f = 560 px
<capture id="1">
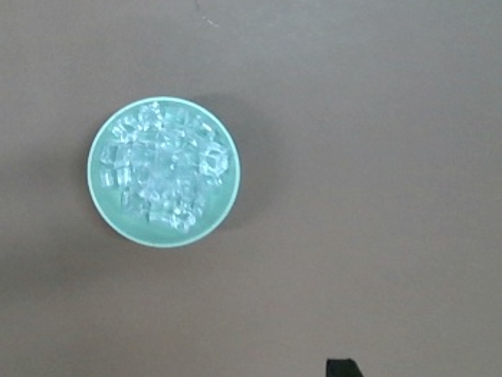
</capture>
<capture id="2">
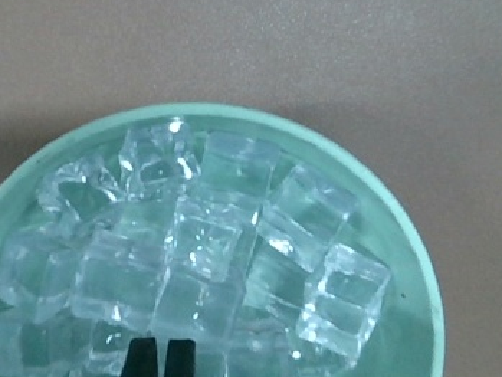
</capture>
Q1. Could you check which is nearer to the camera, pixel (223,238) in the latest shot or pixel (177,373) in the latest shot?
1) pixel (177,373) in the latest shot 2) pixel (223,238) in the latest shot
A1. 1) pixel (177,373) in the latest shot

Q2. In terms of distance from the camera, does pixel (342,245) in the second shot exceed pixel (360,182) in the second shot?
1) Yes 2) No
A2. 1) Yes

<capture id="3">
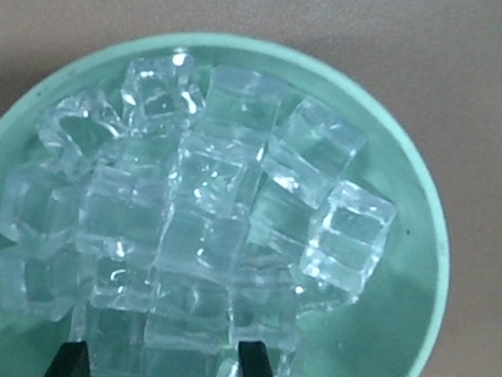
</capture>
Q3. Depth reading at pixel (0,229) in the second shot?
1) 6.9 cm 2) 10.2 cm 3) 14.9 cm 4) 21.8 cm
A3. 3) 14.9 cm

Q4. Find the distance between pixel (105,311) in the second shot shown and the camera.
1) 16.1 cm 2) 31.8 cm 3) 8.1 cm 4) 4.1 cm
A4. 1) 16.1 cm

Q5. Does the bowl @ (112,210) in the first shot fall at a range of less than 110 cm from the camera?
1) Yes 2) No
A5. 1) Yes

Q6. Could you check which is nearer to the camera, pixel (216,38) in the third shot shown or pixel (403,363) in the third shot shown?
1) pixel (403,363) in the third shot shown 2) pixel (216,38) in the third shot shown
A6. 2) pixel (216,38) in the third shot shown

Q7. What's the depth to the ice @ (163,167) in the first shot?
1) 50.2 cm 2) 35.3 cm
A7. 1) 50.2 cm

